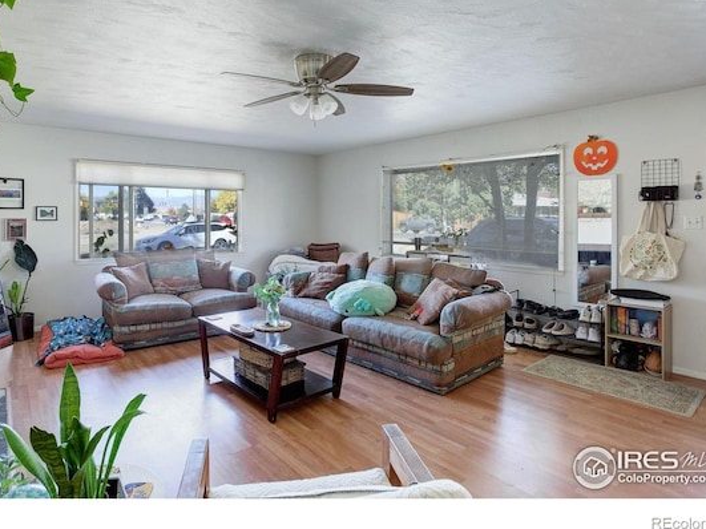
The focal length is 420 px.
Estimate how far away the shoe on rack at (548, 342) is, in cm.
414.5
